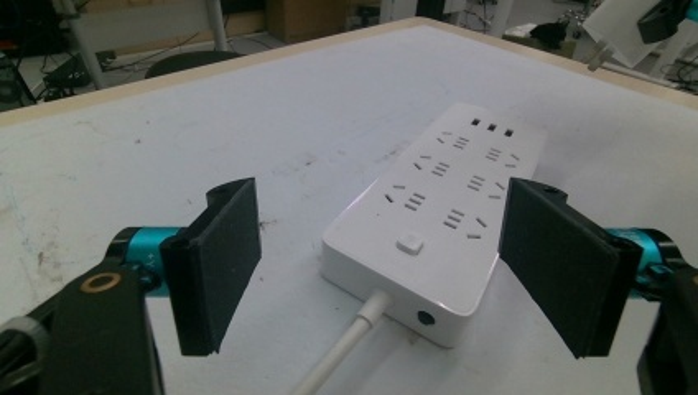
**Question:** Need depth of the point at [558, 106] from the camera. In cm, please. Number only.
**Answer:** 40.8

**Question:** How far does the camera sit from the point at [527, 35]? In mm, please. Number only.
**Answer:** 2322

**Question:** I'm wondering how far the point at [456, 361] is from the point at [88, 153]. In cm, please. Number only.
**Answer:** 31.1

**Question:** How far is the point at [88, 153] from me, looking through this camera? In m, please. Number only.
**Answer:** 0.288

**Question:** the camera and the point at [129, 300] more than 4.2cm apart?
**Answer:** Yes.

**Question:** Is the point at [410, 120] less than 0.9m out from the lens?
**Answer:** Yes.

